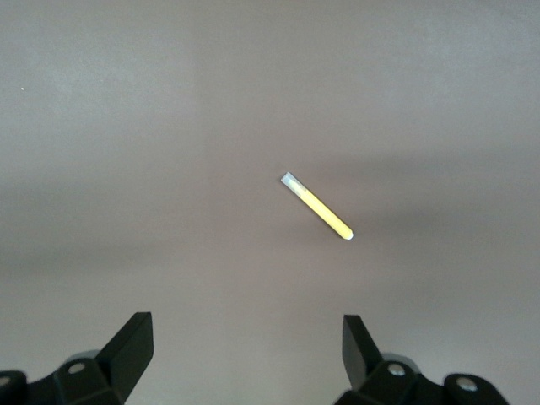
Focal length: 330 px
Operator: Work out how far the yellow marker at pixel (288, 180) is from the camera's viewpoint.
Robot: 0.443m
